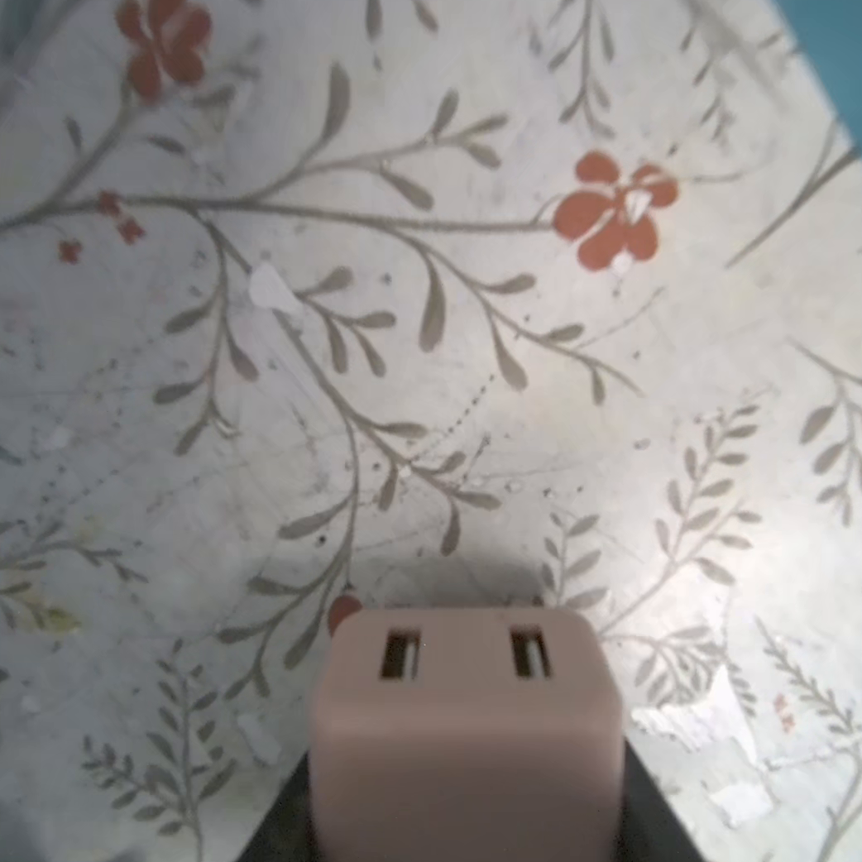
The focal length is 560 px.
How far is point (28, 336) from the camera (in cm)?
9.3
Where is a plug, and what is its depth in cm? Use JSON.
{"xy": [466, 707], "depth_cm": 6.9}
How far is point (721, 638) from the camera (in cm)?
9.9
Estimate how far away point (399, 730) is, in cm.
6.8
